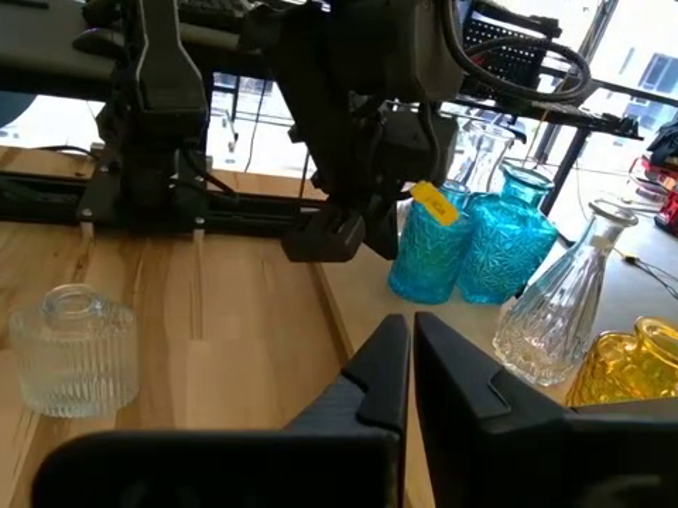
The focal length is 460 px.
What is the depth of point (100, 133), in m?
0.46
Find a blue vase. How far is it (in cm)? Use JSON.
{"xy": [516, 234], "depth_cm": 39.6}
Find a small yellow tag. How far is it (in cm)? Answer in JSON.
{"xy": [428, 196], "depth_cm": 36.2}
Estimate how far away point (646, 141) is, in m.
4.55
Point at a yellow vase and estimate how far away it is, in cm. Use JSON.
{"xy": [644, 364], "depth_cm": 28.1}
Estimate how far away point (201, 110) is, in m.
0.45
